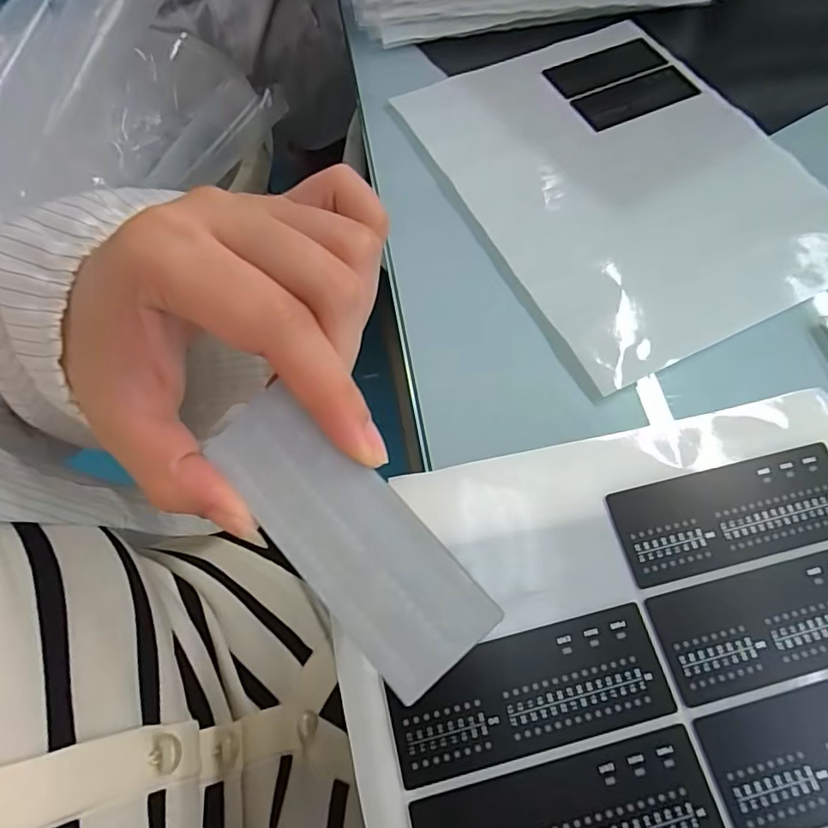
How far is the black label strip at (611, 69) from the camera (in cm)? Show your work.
Edges: (553, 86), (657, 51)
Actual size ≈ 8.4 cm
Size in the image = √((657 − 553)² + (86 − 51)²) = 110 px
Focal length ≈ 520 px
Depth = focal length × actual size ÷ size in the image = 520 × 8.4 ÷ 110 = 39.7 cm
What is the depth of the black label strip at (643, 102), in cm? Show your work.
Edges: (582, 117), (687, 78)
Actual size ≈ 8.3 cm
Size in the image = √((687 − 582)² + (117 − 78)²) = 112 px
Depth = focal length × actual size ÷ size in the image = 520 × 8.3 ÷ 112 = 38.5 cm
